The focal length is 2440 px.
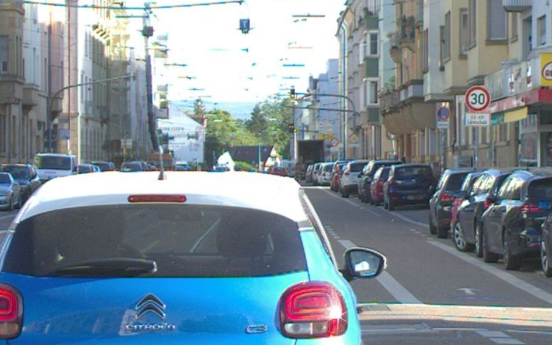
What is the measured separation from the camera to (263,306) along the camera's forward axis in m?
9.39

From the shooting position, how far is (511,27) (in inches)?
3076

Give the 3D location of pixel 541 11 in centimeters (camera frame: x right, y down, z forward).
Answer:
(810, -488, 7437)

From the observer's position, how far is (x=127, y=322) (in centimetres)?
936

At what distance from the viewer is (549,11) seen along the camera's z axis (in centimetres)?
7266

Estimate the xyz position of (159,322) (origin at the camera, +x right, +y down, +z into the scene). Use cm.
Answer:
(-44, 56, 924)

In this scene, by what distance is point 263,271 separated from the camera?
949 cm

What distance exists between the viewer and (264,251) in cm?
953

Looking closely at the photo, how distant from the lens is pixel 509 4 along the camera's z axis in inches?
3076

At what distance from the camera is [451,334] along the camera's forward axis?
22.3 metres

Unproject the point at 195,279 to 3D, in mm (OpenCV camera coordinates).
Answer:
(-310, 406, 9373)

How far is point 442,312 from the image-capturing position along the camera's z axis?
25649 mm
